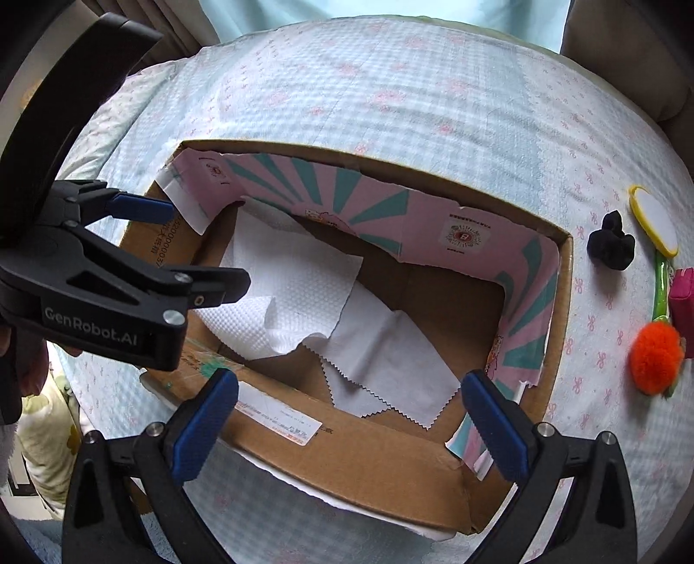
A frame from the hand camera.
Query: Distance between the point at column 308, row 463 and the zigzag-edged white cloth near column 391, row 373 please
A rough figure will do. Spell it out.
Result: one hundred four millimetres
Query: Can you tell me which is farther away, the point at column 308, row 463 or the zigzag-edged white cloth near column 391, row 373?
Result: the zigzag-edged white cloth near column 391, row 373
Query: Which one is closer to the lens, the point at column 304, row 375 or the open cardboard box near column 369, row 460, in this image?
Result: the open cardboard box near column 369, row 460
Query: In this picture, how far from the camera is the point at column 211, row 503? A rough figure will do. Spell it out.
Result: one hundred ninety-nine millimetres
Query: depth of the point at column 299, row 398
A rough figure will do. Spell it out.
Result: one hundred eighty-four millimetres
